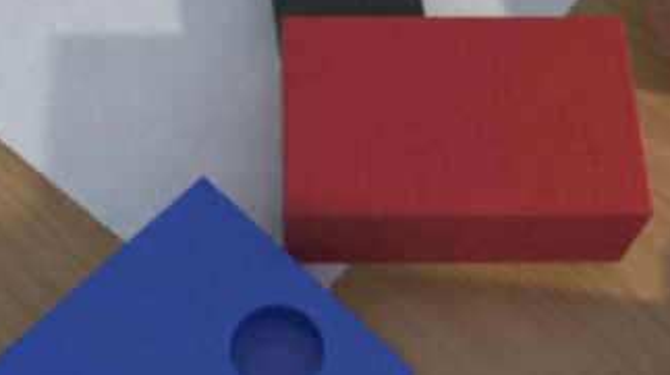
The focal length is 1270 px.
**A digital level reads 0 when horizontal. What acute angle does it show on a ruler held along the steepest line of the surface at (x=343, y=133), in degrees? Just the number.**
0

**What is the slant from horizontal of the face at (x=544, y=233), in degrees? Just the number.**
90

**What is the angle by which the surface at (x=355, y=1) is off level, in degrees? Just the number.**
0

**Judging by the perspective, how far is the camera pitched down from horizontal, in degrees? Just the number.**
65

